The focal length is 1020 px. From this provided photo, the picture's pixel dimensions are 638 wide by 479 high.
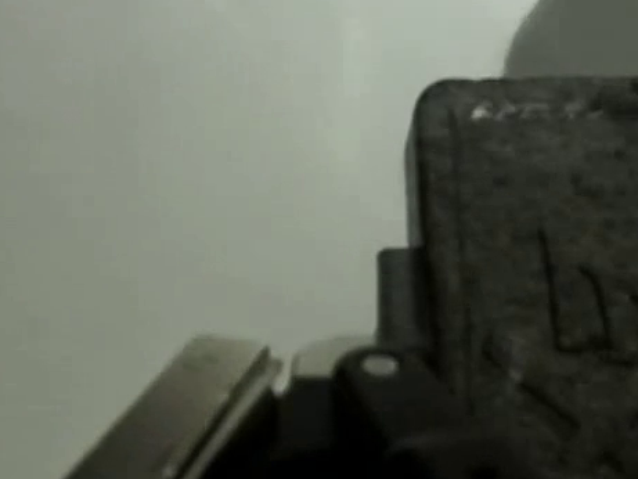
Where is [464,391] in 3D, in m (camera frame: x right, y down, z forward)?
(0.021, 0.022, 0.147)

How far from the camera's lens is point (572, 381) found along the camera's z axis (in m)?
0.148

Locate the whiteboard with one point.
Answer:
(72, 151)

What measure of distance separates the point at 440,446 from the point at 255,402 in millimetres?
25

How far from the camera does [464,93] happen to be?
16.5 centimetres

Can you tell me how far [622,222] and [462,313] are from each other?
30 millimetres

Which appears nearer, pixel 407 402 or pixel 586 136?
pixel 407 402

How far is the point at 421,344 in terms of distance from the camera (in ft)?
0.432

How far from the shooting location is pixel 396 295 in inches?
5.69

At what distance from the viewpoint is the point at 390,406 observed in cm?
11.4

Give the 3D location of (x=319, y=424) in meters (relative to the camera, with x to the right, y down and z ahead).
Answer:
(0.000, 0.022, 0.120)

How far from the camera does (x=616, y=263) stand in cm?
15.4

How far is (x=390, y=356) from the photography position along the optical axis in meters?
0.124

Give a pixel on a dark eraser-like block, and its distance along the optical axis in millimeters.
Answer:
(570, 193), 159 millimeters

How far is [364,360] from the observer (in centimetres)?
12.4
